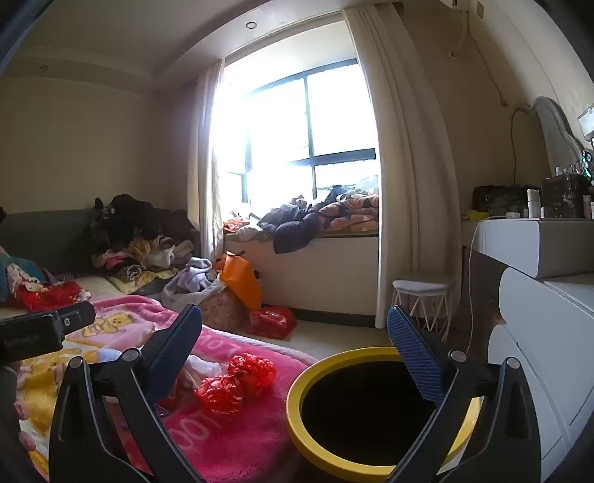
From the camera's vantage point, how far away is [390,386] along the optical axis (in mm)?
327

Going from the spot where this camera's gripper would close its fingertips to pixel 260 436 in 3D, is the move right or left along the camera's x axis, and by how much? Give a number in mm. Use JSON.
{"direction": "left", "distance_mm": 48}

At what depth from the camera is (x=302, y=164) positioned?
2381mm

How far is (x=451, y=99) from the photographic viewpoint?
101.7cm

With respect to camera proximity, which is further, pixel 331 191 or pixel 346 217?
pixel 331 191

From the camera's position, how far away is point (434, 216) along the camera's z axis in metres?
1.157

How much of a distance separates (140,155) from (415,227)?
9.551 feet

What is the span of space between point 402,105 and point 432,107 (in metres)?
0.204

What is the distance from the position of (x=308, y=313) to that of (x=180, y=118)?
2.731 m

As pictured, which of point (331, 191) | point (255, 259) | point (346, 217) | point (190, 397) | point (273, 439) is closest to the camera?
point (273, 439)

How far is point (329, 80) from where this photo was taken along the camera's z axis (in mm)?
2148

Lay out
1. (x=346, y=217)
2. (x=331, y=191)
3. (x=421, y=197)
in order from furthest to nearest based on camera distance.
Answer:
(x=331, y=191), (x=346, y=217), (x=421, y=197)

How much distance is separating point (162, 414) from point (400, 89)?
177.0 cm

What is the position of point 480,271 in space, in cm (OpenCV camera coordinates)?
(111.2, 16.4, 103.0)

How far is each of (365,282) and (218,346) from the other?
1.233 metres

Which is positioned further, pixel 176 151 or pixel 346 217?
pixel 176 151

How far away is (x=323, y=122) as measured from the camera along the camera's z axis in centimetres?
224.7

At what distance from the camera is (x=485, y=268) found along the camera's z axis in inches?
39.97

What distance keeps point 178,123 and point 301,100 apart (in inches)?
61.92

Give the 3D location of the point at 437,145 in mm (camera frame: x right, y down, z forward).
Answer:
(853, -597, 1092)

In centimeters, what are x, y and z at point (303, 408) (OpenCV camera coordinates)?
(1.0, 22.9, 25.7)

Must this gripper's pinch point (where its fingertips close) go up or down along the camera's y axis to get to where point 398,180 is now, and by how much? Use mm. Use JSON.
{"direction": "up", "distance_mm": 407}

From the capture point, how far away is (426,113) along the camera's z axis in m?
1.077

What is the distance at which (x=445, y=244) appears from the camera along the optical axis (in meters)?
1.145

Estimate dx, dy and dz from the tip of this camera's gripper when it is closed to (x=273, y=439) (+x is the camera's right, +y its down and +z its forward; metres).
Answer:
(-0.031, 0.220, 0.087)

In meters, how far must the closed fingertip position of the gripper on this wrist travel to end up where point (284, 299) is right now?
1.715
